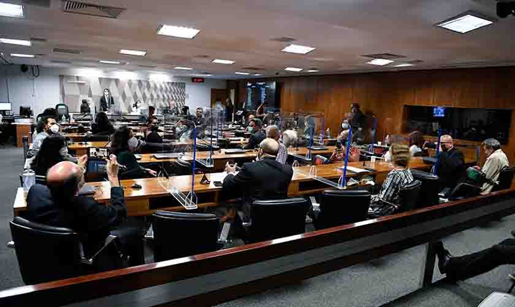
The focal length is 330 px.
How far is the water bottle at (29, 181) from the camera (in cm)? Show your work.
Edge pixels: (27, 168), (28, 191)
Real span ~ 20.1 cm
Span in pixels = sqrt((28 - 27)**2 + (191 - 168)**2) = 23 px
Depth = focal length * real span / span in pixels = 330 * 20.1 / 23 = 288.4 cm
